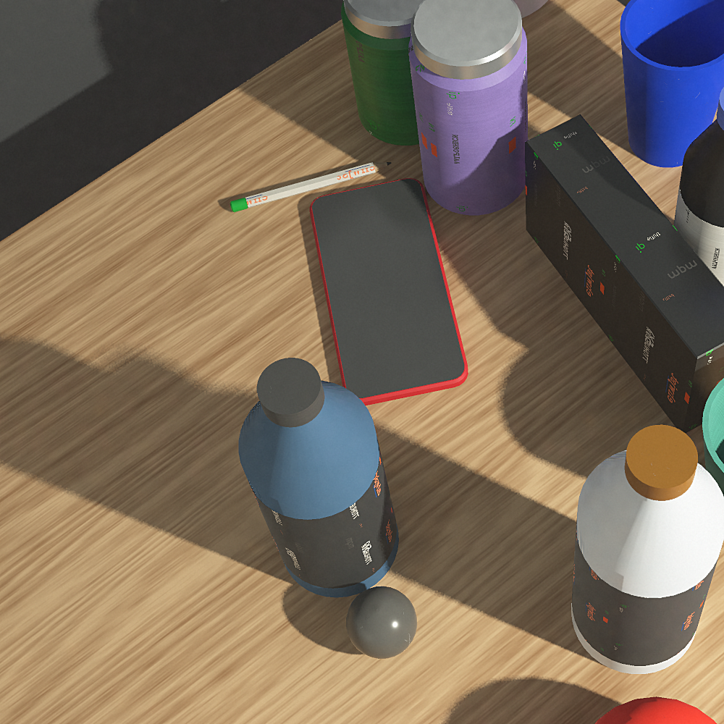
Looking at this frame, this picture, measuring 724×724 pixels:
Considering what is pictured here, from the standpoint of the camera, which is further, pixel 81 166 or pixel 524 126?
pixel 81 166

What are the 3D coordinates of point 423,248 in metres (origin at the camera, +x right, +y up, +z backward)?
(0.040, 0.073, -0.881)

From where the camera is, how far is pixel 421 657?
75.6cm

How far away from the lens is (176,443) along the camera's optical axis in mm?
840

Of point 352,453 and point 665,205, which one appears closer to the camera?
point 352,453

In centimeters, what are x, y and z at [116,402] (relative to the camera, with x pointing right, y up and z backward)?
(-15.3, -2.6, -85.9)

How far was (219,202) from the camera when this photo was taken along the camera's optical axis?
0.93 m

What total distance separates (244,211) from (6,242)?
6.43 inches

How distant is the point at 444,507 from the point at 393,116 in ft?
0.88

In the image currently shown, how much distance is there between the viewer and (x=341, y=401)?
2.191ft

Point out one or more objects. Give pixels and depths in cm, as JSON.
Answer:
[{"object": "ball", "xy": [381, 622], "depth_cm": 72.9}, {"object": "phone", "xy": [387, 292], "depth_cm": 86.7}]

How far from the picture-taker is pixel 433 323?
0.85 metres

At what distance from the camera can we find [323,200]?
0.91 meters

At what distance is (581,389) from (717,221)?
139 mm

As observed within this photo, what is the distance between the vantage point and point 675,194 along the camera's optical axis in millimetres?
890

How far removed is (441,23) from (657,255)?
0.597ft

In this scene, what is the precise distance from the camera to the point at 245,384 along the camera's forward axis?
2.804 ft

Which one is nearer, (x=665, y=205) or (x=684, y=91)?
(x=684, y=91)
